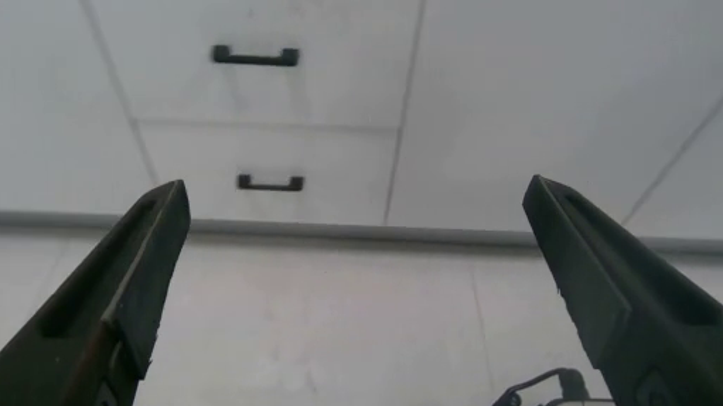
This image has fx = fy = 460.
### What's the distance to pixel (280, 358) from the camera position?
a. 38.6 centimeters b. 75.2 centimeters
b

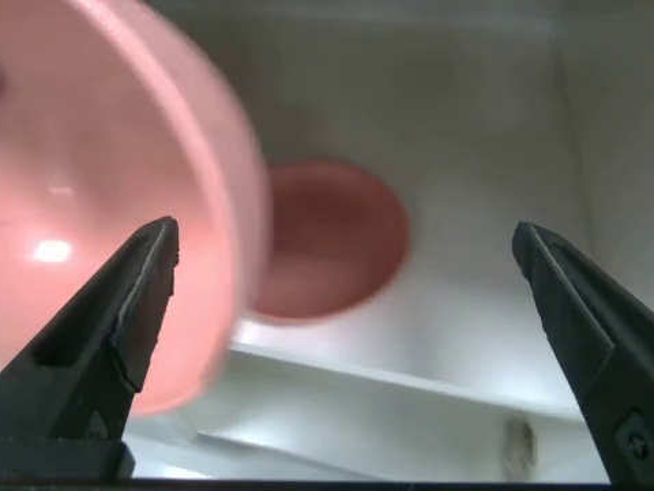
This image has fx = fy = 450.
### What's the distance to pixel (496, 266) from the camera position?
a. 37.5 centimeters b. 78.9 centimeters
a

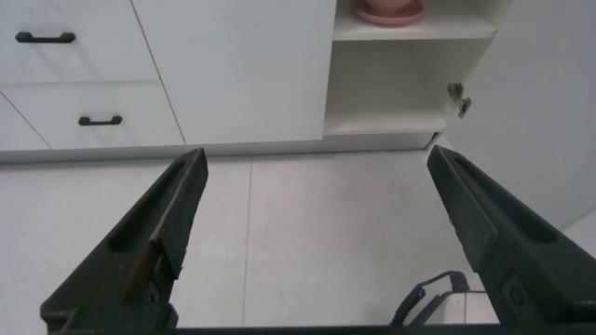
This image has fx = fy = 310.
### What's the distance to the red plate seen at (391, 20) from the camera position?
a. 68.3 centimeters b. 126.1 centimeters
a

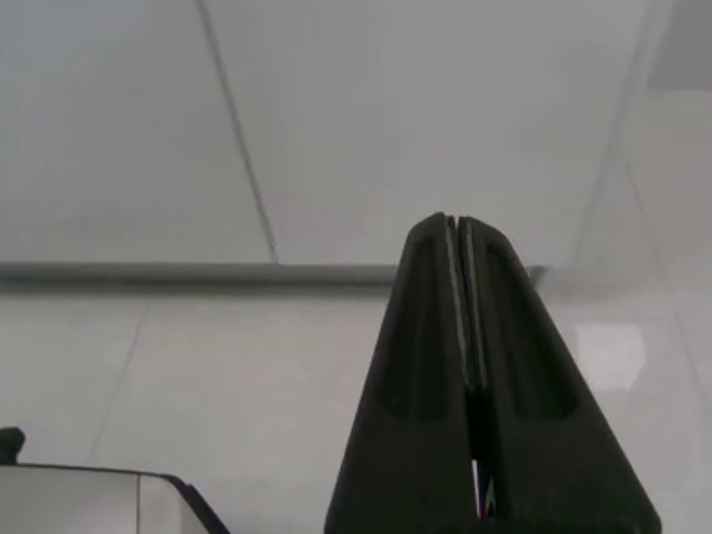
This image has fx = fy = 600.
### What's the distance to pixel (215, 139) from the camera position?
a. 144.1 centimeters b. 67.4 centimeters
b

